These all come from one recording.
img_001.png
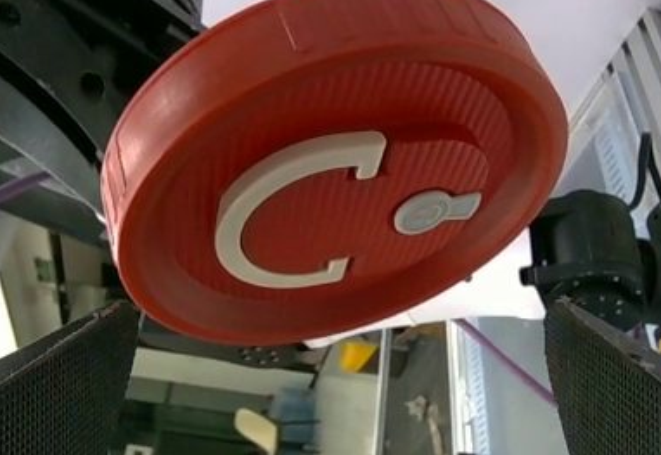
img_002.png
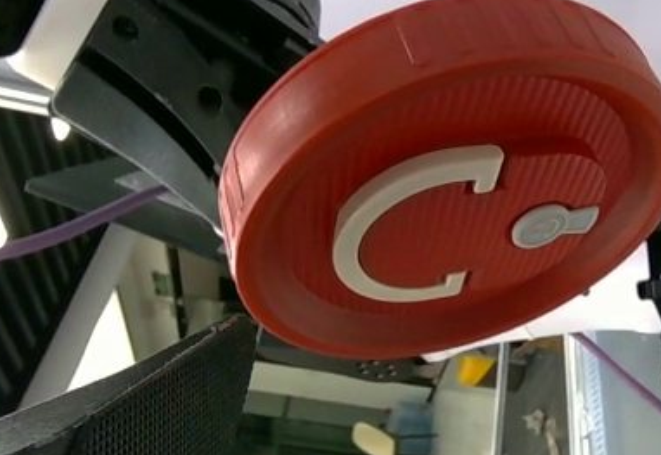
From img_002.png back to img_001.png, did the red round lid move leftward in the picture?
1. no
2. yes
2
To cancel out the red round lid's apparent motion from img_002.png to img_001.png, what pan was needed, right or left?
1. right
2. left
2
